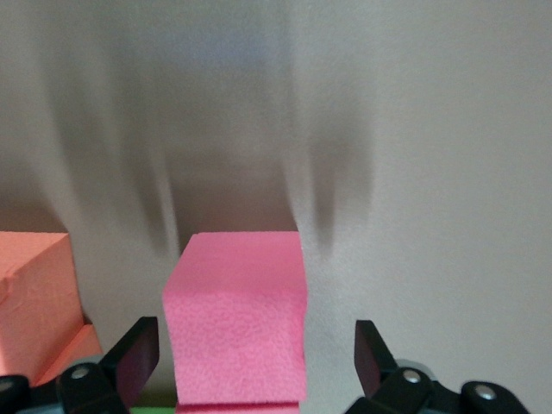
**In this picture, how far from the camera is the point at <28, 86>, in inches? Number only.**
6

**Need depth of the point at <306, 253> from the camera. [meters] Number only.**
0.19

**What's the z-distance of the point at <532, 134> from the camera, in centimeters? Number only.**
17

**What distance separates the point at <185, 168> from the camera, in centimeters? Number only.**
17

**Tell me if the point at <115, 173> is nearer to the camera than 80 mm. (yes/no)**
No.

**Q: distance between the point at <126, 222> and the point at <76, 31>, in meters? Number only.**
0.09

